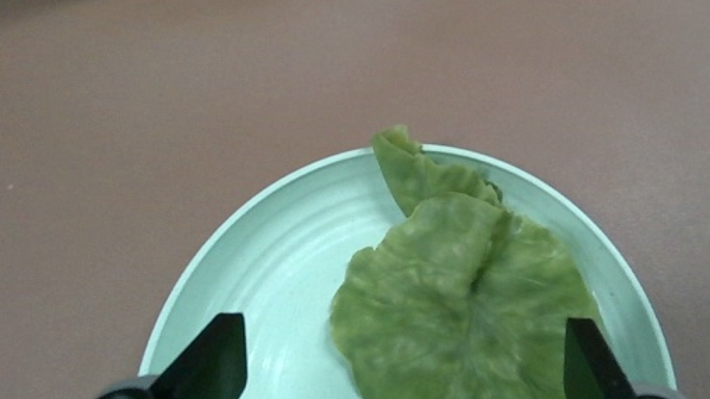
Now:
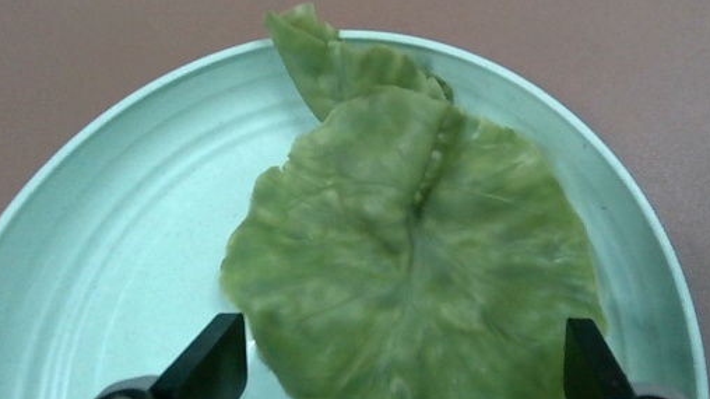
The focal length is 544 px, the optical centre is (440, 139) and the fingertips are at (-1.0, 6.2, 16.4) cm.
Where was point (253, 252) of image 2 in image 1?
[353, 313]
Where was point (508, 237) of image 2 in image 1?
[540, 311]
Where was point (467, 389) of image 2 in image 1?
out of view
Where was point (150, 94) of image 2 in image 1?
[280, 187]
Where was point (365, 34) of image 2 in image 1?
[440, 148]
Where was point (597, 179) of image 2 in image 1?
[608, 272]
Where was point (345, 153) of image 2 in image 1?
[426, 242]
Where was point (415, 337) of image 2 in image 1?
[471, 384]
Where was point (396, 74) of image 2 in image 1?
[465, 185]
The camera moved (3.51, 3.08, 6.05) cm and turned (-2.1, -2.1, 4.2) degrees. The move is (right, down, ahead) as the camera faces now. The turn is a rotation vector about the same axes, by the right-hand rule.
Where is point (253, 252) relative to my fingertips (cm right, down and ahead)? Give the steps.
Match in image 1: (353, 313)
Lens distortion: small
With the camera's turn undone = (353, 313) rotated by (2.1, 2.1, -4.2) degrees = (386, 296)
Parallax in x = 386 − 253 = 133 px
Pixels from centre = 386 − 440 = -54 px
Depth = (focal length × move right − pixels from centre × move ahead) / parallax = (544 × 3.51 − (-54) × 6.05) / 133 = (1909.44 − (-326.7)) / 133 = 2236.14 / 133 = 16.8 cm
Right of the camera = (x − centre x) × depth / focal length = (253 − 440) × 16.8 / 544 = -5.8 cm
Down from the camera = (y − centre y) × depth / focal length = (252 − 139) × 16.8 / 544 = 3.5 cm
From the fingertips = (right, down, depth) − fingertips = (-5.8, 3.5, 16.8) − (-1.0, 6.2, 16.4) = (-4.8, -2.7, 0.4) cm
Between the fingers? no
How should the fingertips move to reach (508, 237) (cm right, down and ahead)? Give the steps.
Match in image 1: (540, 311)
Lens distortion: small
With the camera's turn undone = (540, 311) rotated by (2.1, 2.1, -4.2) degrees = (571, 282)
Parallax in x = 571 − 508 = 63 px
Pixels from centre = 571 − 440 = 131 px
Depth = (focal length × move right − pixels from centre × move ahead) / parallax = (544 × 3.51 − 131 × 6.05) / 63 = (1909.44 − 792.55) / 63 = 1116.89 / 63 = 17.7 cm
Right of the camera = (x − centre x) × depth / focal length = (508 − 440) × 17.7 / 544 = 2.2 cm
Down from the camera = (y − centre y) × depth / focal length = (237 − 139) × 17.7 / 544 = 3.2 cm
From the fingertips = (right, down, depth) − fingertips = (2.2, 3.2, 17.7) − (-1.0, 6.2, 16.4) = (3.2, -3.0, 1.3) cm
Between the fingers? no
